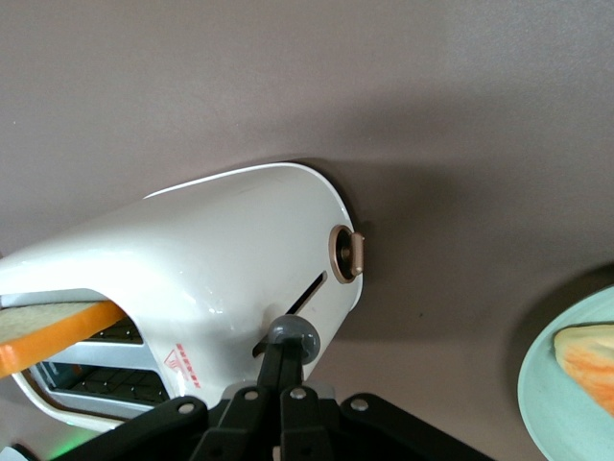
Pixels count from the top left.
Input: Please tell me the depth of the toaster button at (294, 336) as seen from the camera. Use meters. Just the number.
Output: 0.155
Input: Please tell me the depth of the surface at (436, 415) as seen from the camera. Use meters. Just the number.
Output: 0.320
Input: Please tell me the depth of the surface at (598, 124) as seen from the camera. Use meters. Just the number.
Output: 0.204
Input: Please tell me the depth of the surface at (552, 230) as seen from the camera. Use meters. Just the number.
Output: 0.232
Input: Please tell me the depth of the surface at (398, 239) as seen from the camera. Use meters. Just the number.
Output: 0.277
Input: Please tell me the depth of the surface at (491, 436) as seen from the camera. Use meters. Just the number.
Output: 0.305
